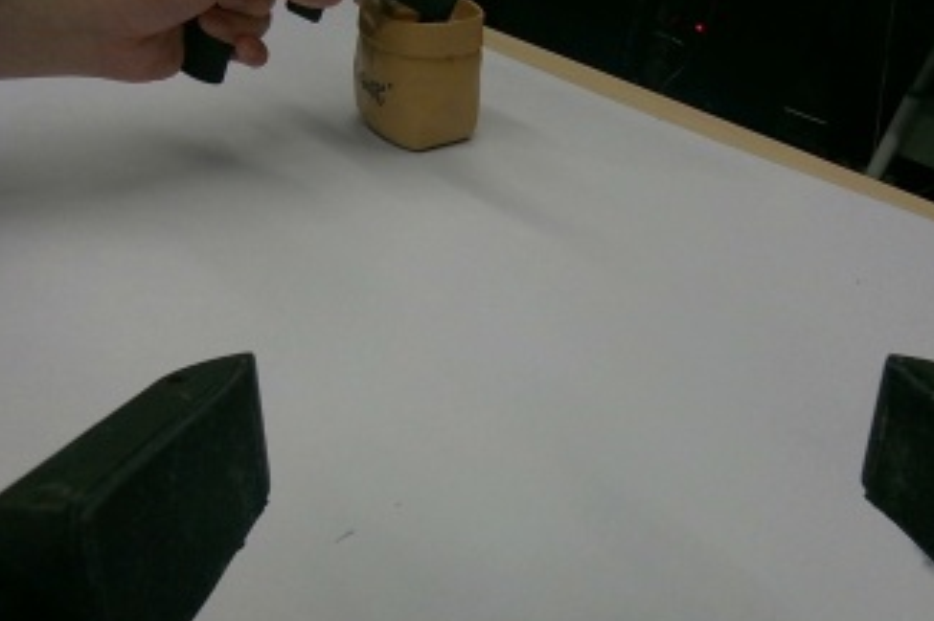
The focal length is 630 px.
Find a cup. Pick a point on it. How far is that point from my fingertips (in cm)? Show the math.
Where the fingertips would meet: pixel (559, 372), depth ≈ 11.2 cm
Cup: pixel (421, 76), depth ≈ 36.0 cm
Forward = object depth - fingertip depth = 36.0 - 11.2 = 24.8 cm
Right of the fingertips ≈ -6.0 cm
Down from the fingertips ≈ -15.6 cm
Straight-line distance = √(forward² + right² + down²) = √(24.8² + (-6.0)² + (-15.6)²) = 29.9 cm
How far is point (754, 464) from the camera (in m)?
0.23
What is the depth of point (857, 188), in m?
0.45
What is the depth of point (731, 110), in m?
1.90
